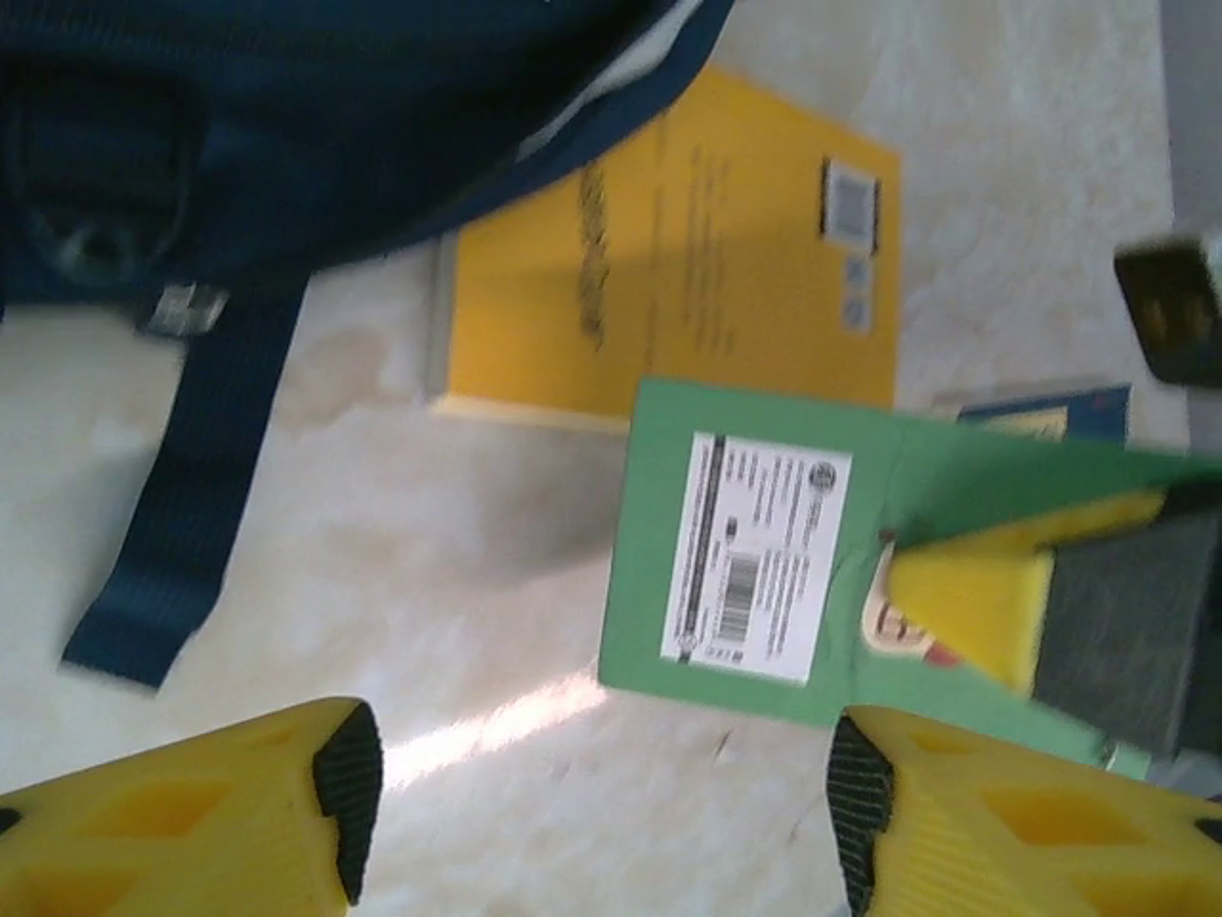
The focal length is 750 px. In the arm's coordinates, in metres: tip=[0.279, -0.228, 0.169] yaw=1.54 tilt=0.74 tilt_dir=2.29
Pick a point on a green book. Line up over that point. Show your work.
Green book: pixel (764, 554)
Going straight down, the gripper lands at: (312, 585)
Error right in the picture ≈ 0.094 m
Error up in the picture ≈ 0.013 m
Picture right, in the arm's axes = (cos(yaw), sin(yaw)) = (cos(1.54), sin(1.54)) = (0.031, 1.000)
Picture up, in the arm's axes = (-sin(yaw), cos(yaw)) = (-1.000, 0.031)
Move = error right × picture right + error up × picture up = 0.094 × (0.031, 1.000) + 0.013 × (-1.000, 0.031) = (-0.010, 0.094) m
Target = tip + move = (0.279, -0.228) + (-0.010, 0.094) = (0.269, -0.134) m
Length of the move = √((-0.010)² + 0.094²) = 0.095 m
Lined up to begin with (within 0.02 m)? 0.095 ≥ 0.02, so no
